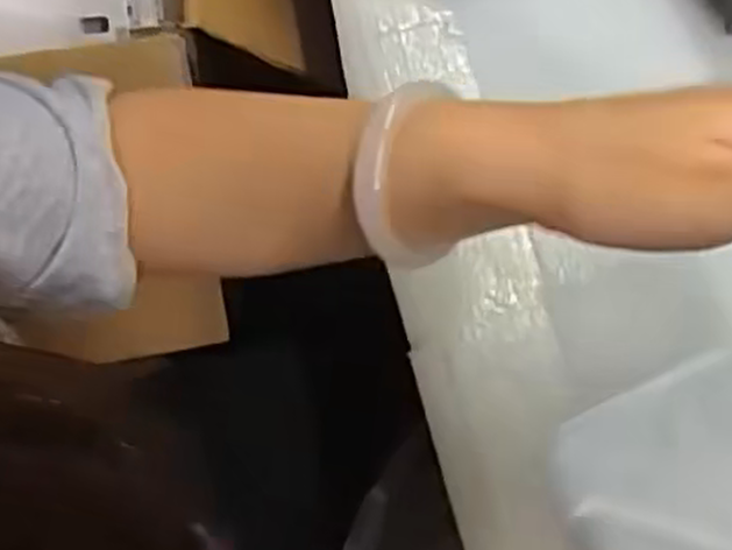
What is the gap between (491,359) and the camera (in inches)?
17.28

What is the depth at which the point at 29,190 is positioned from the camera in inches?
12.92

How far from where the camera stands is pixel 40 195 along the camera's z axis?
1.093 feet

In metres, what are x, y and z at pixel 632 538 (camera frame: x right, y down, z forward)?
(0.053, 0.052, 0.183)

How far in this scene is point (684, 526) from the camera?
18.3cm

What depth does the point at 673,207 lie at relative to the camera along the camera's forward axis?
0.885ft

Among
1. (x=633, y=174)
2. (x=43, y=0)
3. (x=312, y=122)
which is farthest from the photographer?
(x=43, y=0)

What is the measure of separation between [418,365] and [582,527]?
26.0 cm

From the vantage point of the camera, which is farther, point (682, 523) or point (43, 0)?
point (43, 0)

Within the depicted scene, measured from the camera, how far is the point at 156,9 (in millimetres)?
635

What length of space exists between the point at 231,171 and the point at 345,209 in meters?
0.047

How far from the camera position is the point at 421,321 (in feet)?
1.469

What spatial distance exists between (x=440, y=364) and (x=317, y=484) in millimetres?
224

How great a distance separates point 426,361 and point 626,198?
0.625ft

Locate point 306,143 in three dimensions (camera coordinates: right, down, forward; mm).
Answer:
(-22, -49, 339)

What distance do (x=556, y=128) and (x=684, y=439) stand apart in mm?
124

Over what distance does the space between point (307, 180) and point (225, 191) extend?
0.036 meters

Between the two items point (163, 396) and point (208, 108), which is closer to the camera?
point (208, 108)

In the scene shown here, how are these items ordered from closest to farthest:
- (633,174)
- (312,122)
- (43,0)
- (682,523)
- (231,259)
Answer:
(682,523) → (633,174) → (312,122) → (231,259) → (43,0)

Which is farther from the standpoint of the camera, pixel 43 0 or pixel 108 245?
pixel 43 0

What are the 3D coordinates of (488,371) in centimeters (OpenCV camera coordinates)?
(5.8, 4.6, 43.9)

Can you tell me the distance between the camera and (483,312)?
0.441 metres

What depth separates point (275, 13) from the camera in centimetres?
58.9
